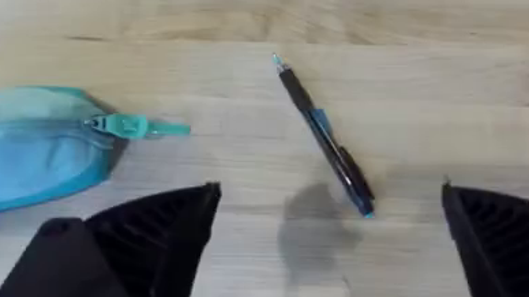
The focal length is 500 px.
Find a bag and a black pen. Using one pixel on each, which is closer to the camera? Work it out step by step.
Bag: pixel (3, 150), depth: about 31.8 cm
Black pen: pixel (342, 164), depth: about 37.8 cm
Depths: 31.8 < 37.8
Closer to the camera: bag
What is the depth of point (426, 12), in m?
0.392
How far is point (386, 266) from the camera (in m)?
0.374
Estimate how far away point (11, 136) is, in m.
0.314
